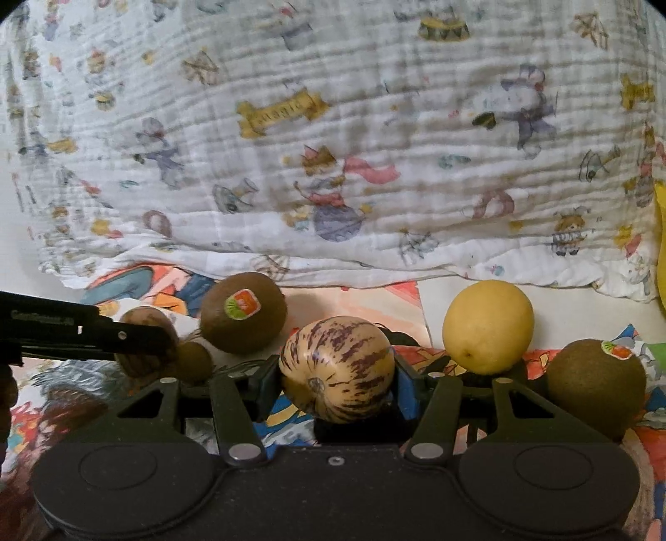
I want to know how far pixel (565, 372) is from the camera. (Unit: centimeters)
13cm from the camera.
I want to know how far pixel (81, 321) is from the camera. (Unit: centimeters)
11cm from the camera.
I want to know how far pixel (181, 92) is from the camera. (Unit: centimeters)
20cm from the camera.
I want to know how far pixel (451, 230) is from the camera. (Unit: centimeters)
24cm from the camera.
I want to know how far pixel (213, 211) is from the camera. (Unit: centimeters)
26cm from the camera.
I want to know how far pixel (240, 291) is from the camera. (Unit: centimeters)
20cm from the camera.
